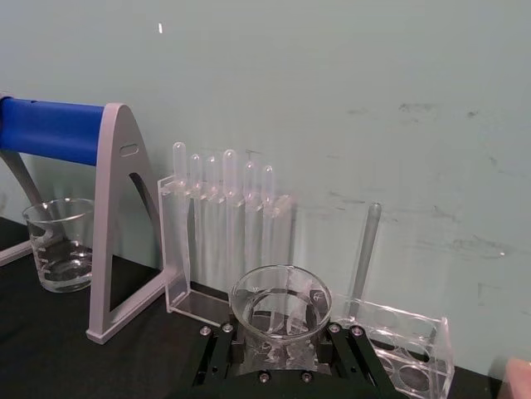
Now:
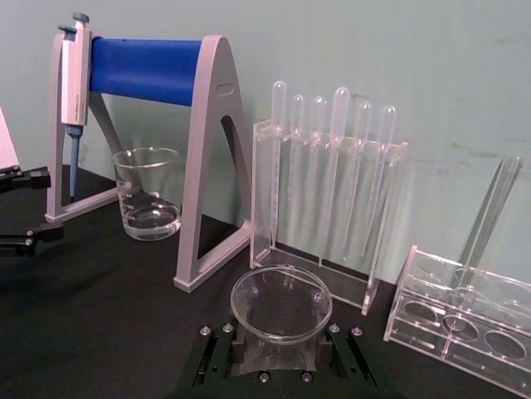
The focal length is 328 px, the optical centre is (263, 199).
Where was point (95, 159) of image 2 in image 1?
[16, 207]
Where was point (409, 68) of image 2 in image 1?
[288, 130]
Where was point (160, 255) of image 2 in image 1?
[76, 307]
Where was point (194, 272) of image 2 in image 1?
[107, 323]
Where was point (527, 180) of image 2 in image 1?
[387, 222]
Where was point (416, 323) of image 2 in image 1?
hidden
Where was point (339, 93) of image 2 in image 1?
[227, 154]
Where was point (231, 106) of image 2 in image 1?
[137, 165]
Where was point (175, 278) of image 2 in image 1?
[87, 331]
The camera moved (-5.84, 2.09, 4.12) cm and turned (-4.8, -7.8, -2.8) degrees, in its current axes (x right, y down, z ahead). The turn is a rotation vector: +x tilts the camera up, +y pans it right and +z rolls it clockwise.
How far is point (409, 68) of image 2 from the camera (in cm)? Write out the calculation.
In image 1: (288, 130)
Lens distortion: small
With the camera's turn undone = (288, 130) rotated by (4.8, 7.8, 2.8) degrees = (339, 101)
Shift in x = 339 − 409 = -70 px
Pixels from centre = 339 − 263 = 76 px
Depth = (focal length × move right − pixels from centre × move ahead) ÷ shift = (328 × (-5.84) − 76 × 4.12) ÷ (-70) = (-1915.52 − 313.12) ÷ (-70) = -2228.64 ÷ (-70) = 31.8 cm
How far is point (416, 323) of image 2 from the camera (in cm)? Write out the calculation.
In image 1: hidden, so can't triangulate
Estimated depth ≈ 32.9 cm
